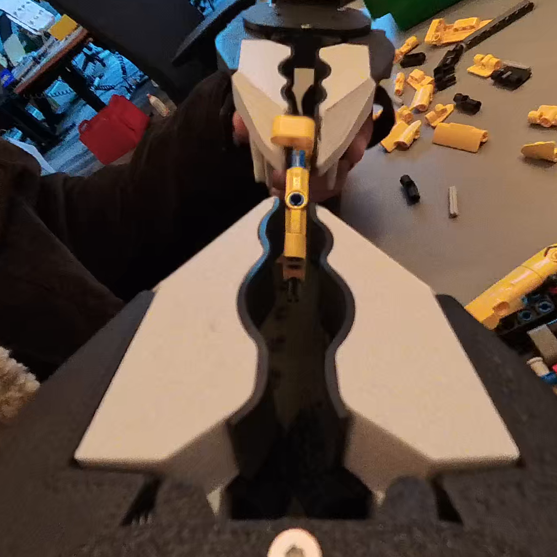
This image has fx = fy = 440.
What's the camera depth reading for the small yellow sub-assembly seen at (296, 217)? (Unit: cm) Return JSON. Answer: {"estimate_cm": 14.0}
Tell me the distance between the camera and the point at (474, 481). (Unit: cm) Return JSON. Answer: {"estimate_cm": 6.1}
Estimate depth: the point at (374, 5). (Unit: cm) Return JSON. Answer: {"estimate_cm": 40.5}
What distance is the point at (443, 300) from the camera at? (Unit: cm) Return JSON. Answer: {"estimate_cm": 9.1}
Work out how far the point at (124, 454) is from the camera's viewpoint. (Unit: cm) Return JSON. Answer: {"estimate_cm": 6.7}
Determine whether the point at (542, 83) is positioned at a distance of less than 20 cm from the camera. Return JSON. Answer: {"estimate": false}
